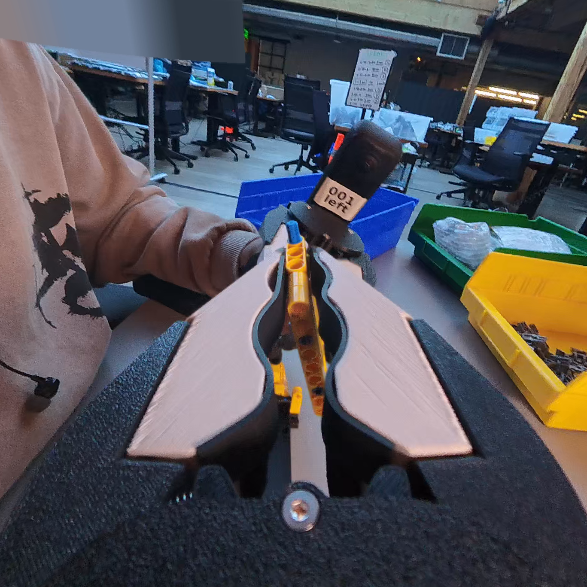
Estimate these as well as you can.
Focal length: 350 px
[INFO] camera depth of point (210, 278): 38.3 cm
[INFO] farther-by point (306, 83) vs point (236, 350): 348.4 cm
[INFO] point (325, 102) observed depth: 300.7 cm
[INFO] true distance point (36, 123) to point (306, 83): 390.6 cm
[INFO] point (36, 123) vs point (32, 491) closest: point (32, 491)
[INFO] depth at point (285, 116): 395.6 cm
